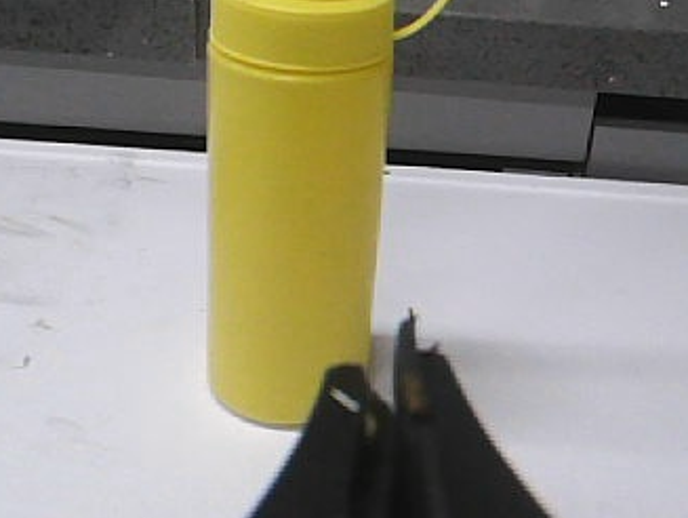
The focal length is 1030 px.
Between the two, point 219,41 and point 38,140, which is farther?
point 38,140

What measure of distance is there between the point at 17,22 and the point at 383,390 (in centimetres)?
50.2

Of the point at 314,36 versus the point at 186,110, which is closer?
the point at 314,36

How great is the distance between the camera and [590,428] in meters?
0.409

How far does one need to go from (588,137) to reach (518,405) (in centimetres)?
22.4

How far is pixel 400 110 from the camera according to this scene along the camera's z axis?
1.922 ft

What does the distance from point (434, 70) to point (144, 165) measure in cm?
17.0

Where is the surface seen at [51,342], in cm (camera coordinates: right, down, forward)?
(-12.0, 3.4, 43.7)

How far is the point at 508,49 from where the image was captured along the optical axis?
1.798 feet

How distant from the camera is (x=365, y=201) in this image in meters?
0.355

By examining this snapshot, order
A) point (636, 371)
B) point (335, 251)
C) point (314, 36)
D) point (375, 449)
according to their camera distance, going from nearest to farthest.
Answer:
point (375, 449) < point (314, 36) < point (335, 251) < point (636, 371)

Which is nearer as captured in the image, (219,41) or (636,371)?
(219,41)

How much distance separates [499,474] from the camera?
0.292ft

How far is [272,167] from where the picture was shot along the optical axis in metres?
0.335

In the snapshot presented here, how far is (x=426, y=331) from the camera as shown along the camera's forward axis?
45.9cm

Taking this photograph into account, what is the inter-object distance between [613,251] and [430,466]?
455 millimetres

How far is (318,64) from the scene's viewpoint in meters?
0.317

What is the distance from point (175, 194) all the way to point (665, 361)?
26.1 cm

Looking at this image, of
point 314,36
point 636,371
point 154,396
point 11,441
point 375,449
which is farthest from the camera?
point 636,371

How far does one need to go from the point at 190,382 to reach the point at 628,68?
0.957 ft

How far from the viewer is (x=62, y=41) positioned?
1.827ft

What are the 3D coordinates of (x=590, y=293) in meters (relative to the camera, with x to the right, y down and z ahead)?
(0.116, 0.016, 0.491)

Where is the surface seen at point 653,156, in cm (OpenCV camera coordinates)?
(17.9, -5.9, 59.2)
